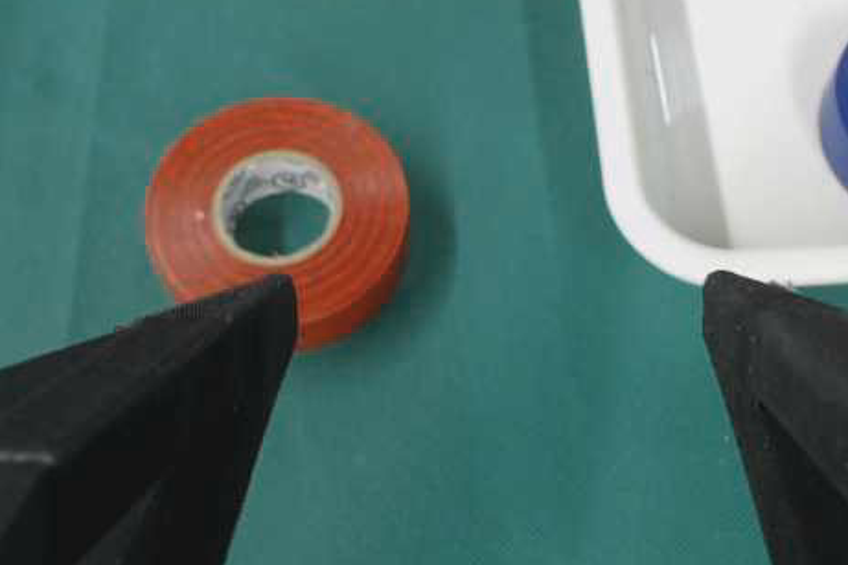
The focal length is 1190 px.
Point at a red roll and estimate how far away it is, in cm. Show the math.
Location: (263, 148)
Opposite edges: (159, 165), (402, 261)
Span in the image = sqrt((402 - 159)^2 + (261 - 165)^2) = 261 px
True span: about 7.4 cm
Depth = focal length * true span / span in the image = 1190 * 7.4 / 261 = 33.7 cm
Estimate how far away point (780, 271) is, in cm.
30.6
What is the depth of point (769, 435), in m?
0.132
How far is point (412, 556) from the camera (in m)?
0.306
